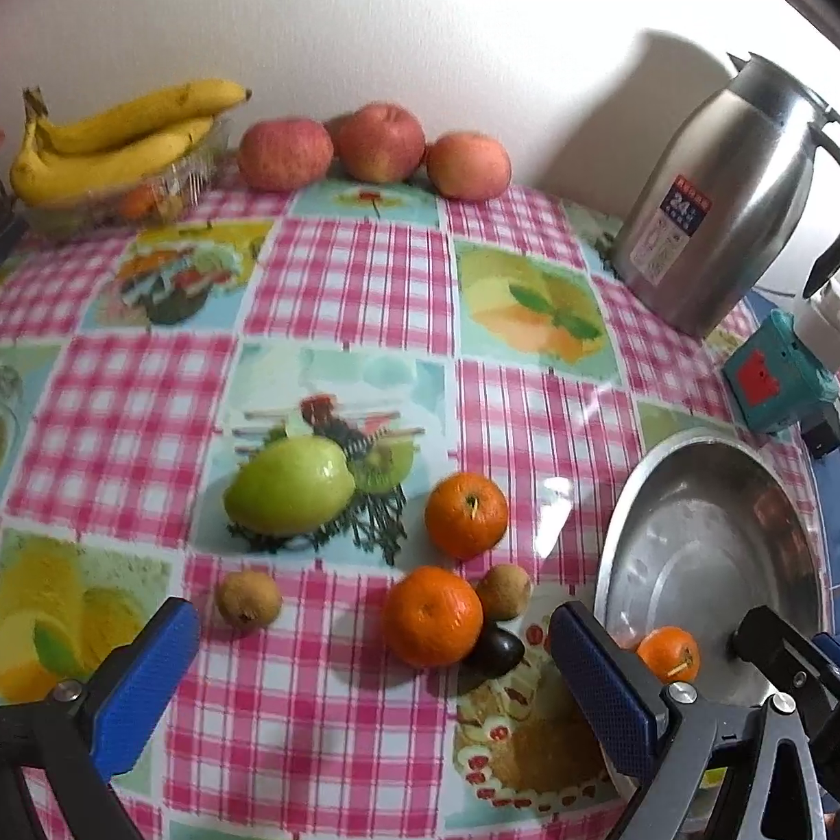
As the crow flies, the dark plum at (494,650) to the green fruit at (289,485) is 4.1 inches.
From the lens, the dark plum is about 6.1 inches away.
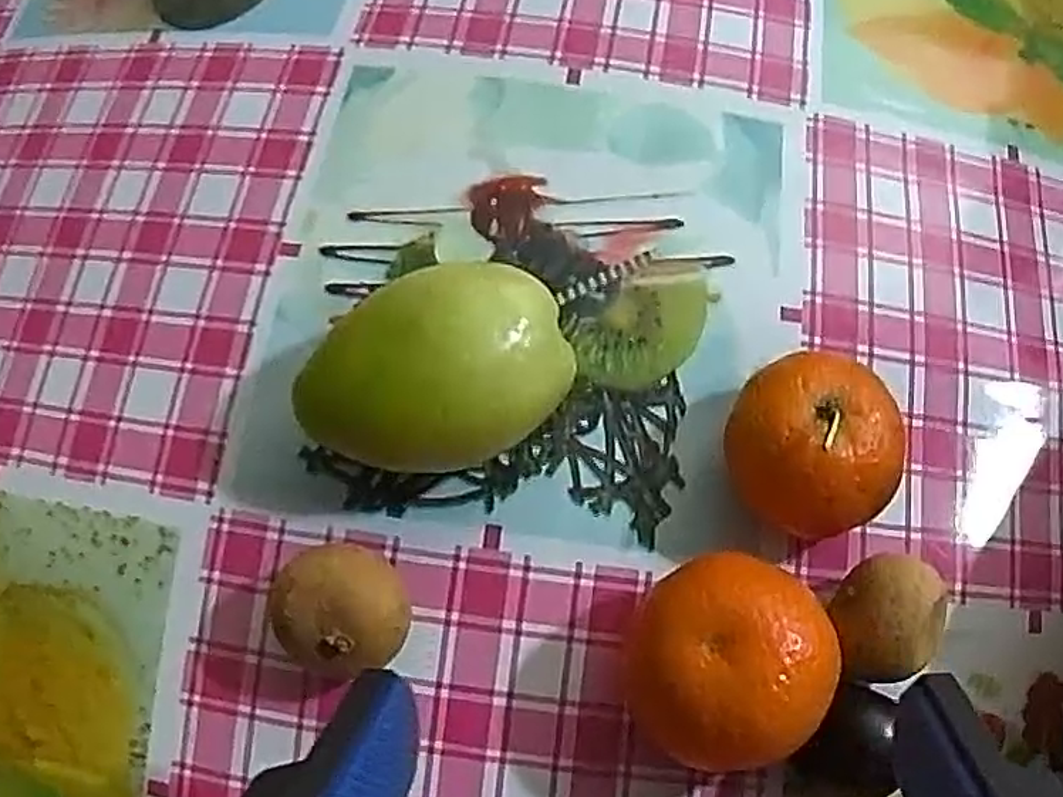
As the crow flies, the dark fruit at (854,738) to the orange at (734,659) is 1.2 inches.
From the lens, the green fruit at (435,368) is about 6.0 inches away.
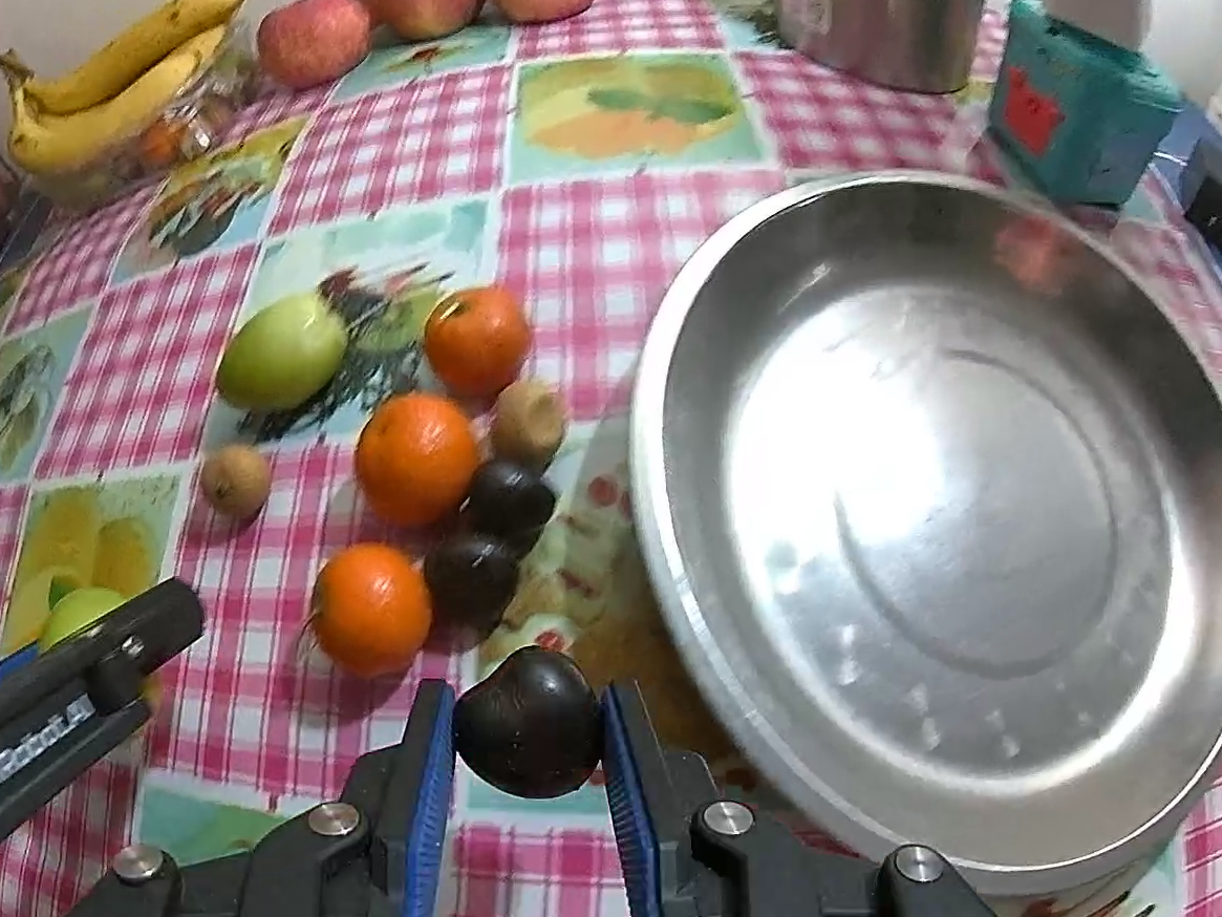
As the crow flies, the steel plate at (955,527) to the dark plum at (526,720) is 5.9 inches.
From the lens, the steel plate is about 6.6 inches away.
